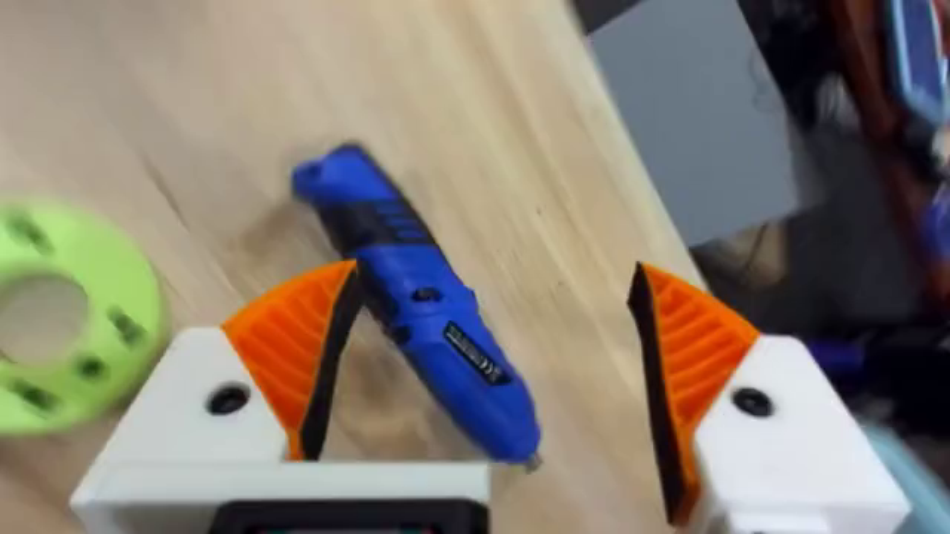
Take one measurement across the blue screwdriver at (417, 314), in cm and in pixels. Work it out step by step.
Real size ~ 5.1 cm
Edges: (388, 336), (462, 283)
Size in pixels = sqrt((462 - 388)**2 + (336 - 283)**2) = 91 px
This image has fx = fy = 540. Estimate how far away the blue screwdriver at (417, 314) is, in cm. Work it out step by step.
Depth = focal length * real size / size in pixels = 540 * 5.1 / 91 = 30.3 cm
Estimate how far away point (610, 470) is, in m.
0.39
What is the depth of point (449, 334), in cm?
29.7
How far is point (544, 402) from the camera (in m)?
0.37
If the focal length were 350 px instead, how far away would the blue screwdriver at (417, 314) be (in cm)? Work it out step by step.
Depth = focal length * real size / size in pixels = 350 * 5.1 / 91 = 19.6 cm
